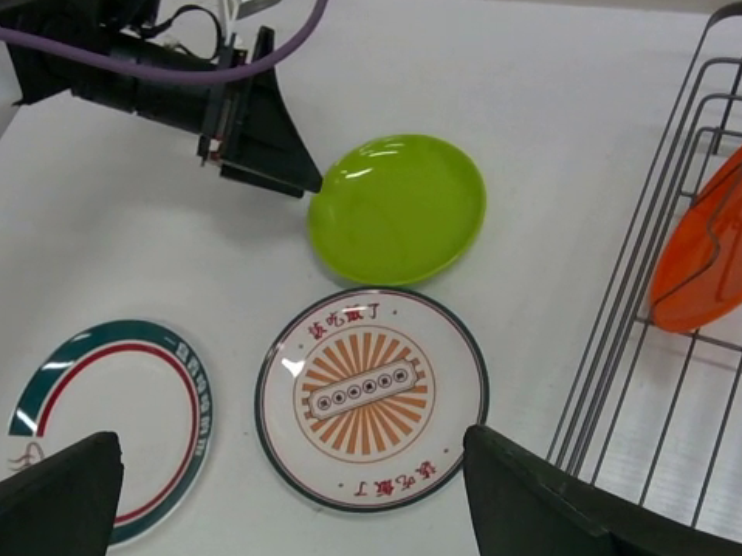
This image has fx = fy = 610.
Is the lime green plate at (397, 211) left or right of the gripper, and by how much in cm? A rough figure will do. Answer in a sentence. Measured left/right from the fingertips, the lime green plate at (397, 211) sits 8cm to the right.
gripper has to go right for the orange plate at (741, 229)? Yes
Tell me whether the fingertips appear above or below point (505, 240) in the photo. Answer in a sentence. In the photo, the fingertips are below point (505, 240).
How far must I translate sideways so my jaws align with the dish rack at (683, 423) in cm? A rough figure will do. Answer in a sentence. Relative to the jaws, the side-to-side position of the dish rack is 26cm to the right.
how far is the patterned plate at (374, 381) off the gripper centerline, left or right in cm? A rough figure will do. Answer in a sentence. The lateral move that lines the hand up with the patterned plate at (374, 381) is 5cm to the right.
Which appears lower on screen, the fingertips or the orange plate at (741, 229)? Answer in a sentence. The fingertips are lower in the camera image.
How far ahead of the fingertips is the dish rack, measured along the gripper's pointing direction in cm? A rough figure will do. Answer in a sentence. Looking down the gripper's axis, the fingertips are behind the dish rack by 15cm.
